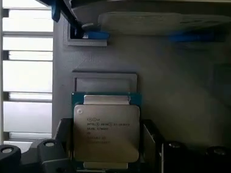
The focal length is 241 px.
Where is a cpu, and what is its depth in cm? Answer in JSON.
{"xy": [105, 131], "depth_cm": 13.6}
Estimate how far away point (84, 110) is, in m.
0.138
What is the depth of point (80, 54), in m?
0.212
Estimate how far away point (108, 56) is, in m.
0.212
